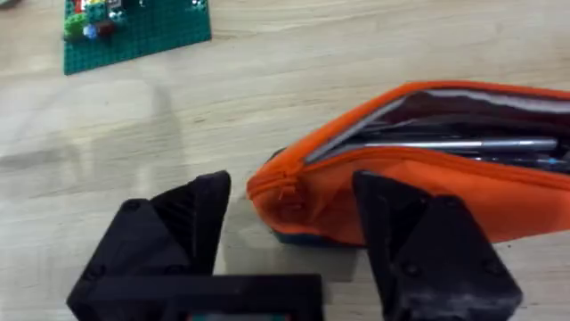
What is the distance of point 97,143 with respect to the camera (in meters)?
0.314

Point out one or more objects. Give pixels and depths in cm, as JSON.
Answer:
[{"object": "open bag", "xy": [419, 178], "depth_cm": 20.0}]

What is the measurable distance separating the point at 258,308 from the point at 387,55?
0.254 meters

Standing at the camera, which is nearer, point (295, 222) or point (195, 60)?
point (295, 222)

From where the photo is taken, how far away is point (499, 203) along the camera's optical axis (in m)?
0.198

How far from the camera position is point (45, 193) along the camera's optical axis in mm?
309

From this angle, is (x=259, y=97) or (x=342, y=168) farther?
(x=259, y=97)

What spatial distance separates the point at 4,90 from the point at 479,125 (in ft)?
1.495

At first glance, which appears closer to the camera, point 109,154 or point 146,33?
point 109,154

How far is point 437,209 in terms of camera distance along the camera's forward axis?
13.9cm

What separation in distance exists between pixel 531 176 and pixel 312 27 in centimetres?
21.5

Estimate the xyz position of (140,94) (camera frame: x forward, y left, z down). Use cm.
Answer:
(32.0, 14.6, -6.1)

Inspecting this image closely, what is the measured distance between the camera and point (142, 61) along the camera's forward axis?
0.330 meters

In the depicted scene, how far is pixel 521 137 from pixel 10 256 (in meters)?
0.433

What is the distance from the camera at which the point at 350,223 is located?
0.218m

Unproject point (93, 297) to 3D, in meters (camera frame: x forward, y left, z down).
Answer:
(0.101, 0.061, 0.044)

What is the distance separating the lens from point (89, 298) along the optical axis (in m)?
0.100

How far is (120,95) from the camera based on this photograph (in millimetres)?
324
